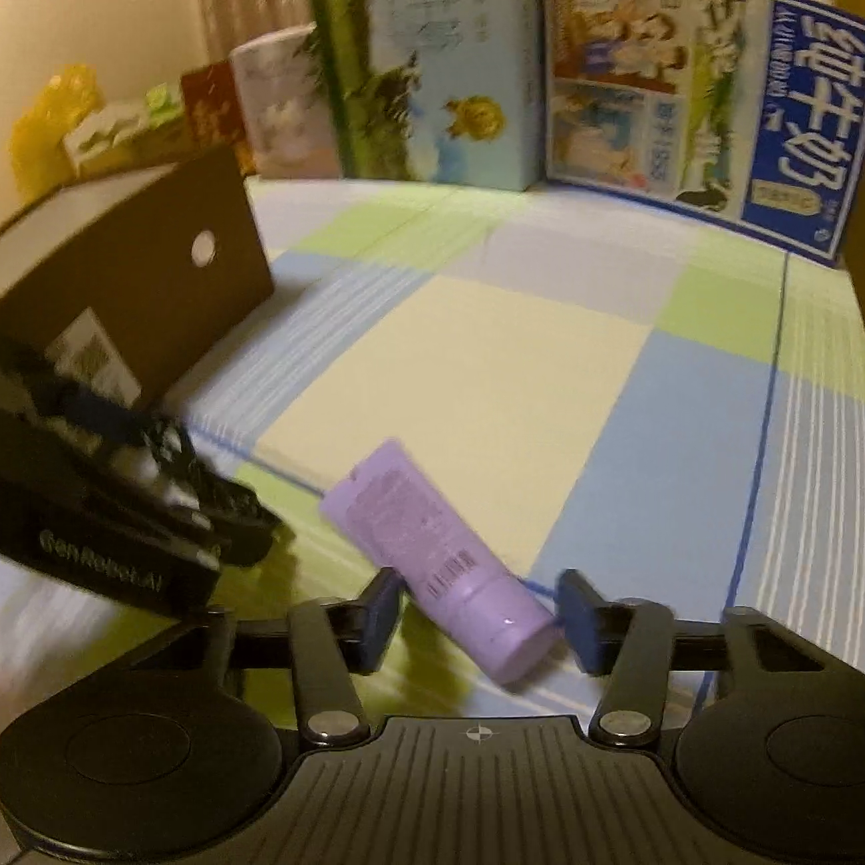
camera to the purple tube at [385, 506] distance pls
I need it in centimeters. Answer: That's 18.3 centimeters.
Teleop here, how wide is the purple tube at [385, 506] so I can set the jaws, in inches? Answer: Looks like 1.1 inches.
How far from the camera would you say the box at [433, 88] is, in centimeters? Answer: Estimated at 34.6 centimeters.
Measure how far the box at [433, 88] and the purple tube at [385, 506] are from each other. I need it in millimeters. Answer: About 378 millimeters.
